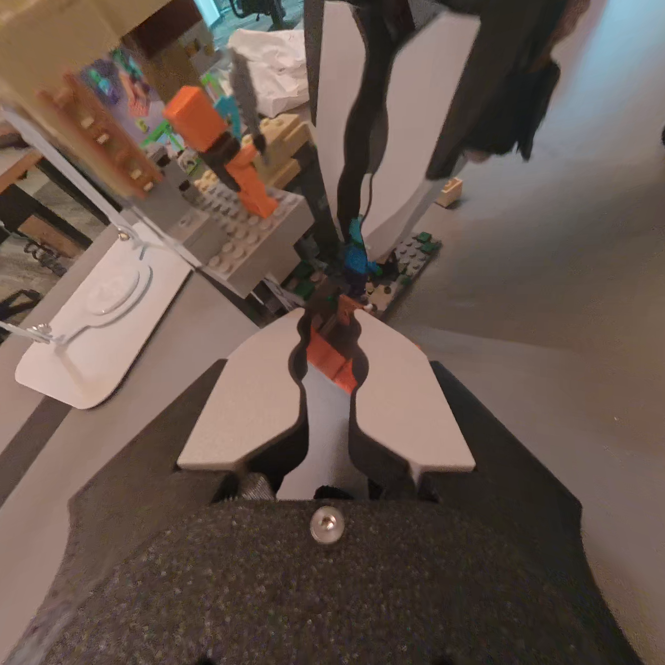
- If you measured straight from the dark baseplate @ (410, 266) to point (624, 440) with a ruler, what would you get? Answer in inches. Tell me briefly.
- From the dark baseplate @ (410, 266) to point (624, 440) it is 5.6 inches.
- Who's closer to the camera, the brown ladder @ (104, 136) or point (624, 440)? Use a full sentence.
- Looking at the brown ladder @ (104, 136) and point (624, 440), what sits nearer the lens is the brown ladder @ (104, 136).
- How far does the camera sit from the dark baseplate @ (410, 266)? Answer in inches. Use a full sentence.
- The range from the camera to the dark baseplate @ (410, 266) is 7.8 inches.
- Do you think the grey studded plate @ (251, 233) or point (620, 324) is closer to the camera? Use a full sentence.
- Between point (620, 324) and the grey studded plate @ (251, 233), the nearer to the camera turns out to be the grey studded plate @ (251, 233).
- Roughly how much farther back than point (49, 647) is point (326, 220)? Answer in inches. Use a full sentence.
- Relative to the camera, point (326, 220) is deeper than point (49, 647) by 6.0 inches.
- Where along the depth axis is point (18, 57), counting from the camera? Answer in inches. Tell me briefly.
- From the lens, point (18, 57) is about 2.6 inches away.
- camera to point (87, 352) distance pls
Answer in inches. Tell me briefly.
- The range from the camera to point (87, 352) is 10.5 inches.
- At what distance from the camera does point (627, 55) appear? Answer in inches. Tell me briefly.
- Point (627, 55) is at a depth of 9.4 inches.
